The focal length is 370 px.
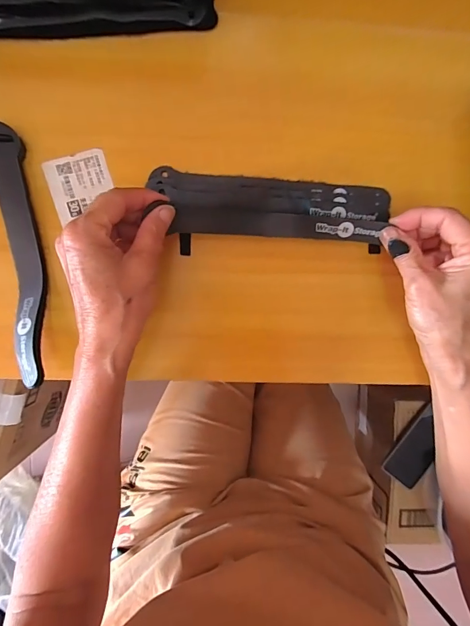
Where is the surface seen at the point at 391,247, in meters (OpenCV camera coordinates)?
(0.123, -0.051, 0.291)

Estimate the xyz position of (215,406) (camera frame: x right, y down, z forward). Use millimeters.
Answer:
(-23, 115, 452)

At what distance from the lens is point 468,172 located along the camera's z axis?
328 mm

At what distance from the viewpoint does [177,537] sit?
36.9 centimetres

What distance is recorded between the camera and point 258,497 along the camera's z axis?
426 millimetres

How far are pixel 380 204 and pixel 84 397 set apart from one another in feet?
0.91

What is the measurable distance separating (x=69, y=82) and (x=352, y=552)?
1.627 feet

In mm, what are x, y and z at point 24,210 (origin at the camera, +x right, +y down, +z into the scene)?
(-161, -78, 288)

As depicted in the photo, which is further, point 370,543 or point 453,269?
point 370,543

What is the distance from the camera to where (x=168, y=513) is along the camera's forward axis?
1.300ft

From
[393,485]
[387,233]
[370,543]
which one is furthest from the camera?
[393,485]

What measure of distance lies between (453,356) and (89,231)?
26.2cm

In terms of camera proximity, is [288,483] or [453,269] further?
[288,483]

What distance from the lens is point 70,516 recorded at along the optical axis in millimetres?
260

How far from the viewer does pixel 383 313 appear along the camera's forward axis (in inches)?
12.51

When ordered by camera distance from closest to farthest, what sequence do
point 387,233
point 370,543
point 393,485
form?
point 387,233 < point 370,543 < point 393,485

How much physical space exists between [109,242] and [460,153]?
0.30 metres

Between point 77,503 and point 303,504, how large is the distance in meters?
0.26

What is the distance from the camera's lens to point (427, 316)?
0.868 ft

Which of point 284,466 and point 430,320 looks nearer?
point 430,320

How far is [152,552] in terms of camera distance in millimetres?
367

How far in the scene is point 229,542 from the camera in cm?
34.1

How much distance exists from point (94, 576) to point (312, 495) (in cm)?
24.0
